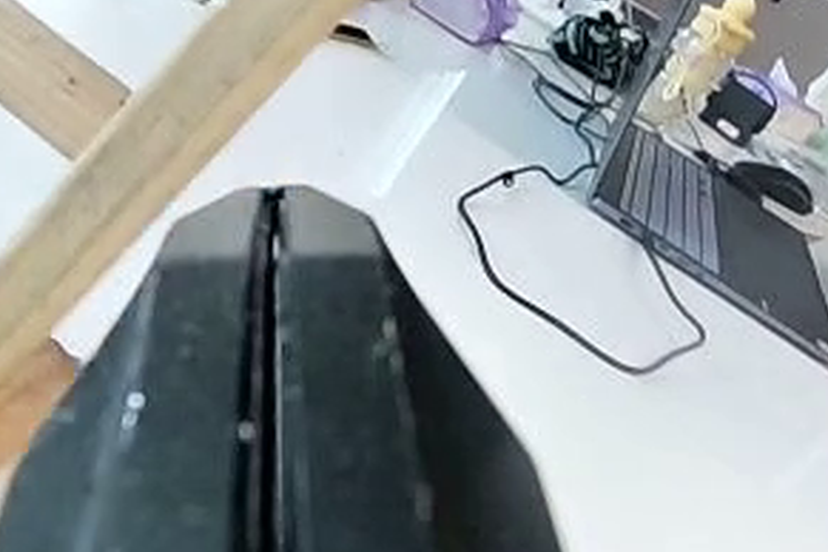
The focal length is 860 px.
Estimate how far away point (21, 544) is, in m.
0.061
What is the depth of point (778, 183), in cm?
88.8
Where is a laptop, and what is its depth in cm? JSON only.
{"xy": [661, 194], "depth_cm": 72.4}
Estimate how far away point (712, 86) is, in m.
1.018
